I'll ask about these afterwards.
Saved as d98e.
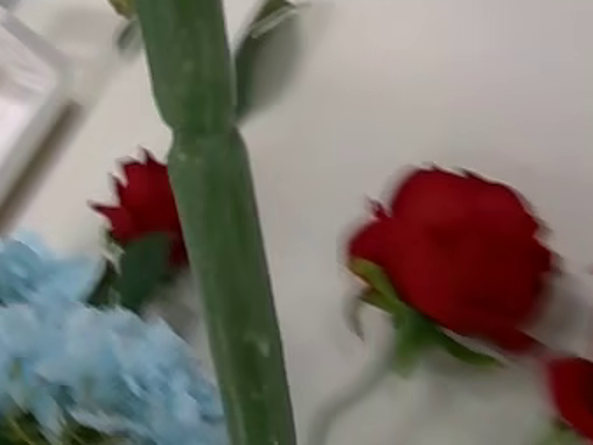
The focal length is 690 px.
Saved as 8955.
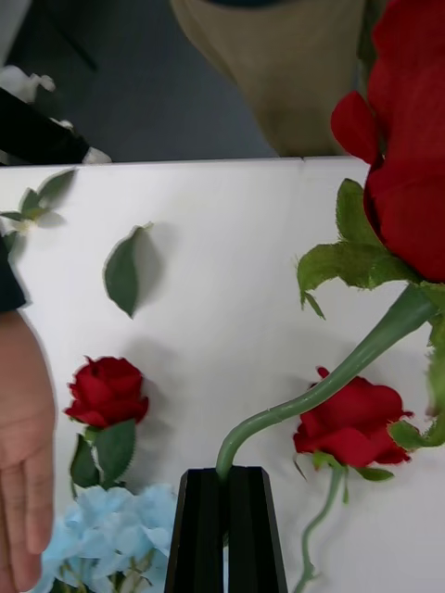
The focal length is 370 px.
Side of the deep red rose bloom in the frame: left.
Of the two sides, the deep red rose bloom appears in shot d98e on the right.
